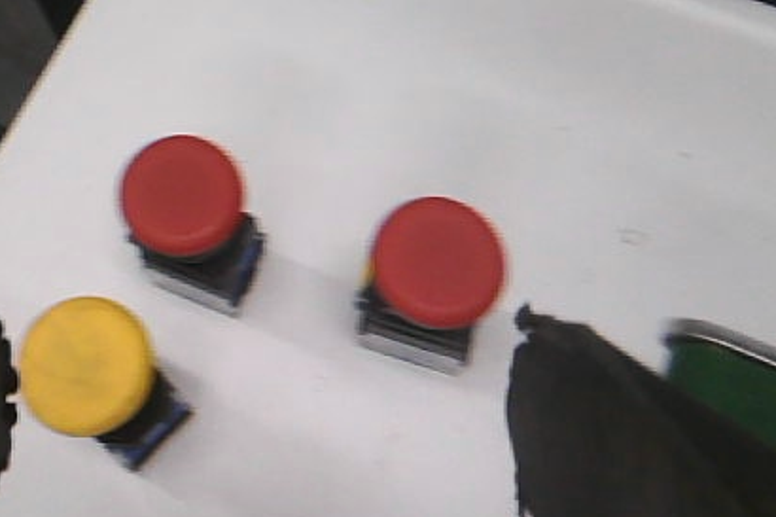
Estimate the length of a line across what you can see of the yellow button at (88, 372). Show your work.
Actual span ≈ 3.7 cm
Opposite edges: (88, 298), (88, 436)
Span in the image = 436 - 298 = 138 px
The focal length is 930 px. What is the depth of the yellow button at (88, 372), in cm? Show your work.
Depth = focal length * actual span / span in the image = 930 * 3.7 / 138 = 24.9 cm
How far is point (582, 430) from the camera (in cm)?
10.1
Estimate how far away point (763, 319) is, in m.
0.323
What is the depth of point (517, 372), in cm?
12.1
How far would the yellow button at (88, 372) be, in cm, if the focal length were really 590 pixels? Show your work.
Depth = focal length * actual span / span in the image = 590 * 3.7 / 138 = 15.8 cm
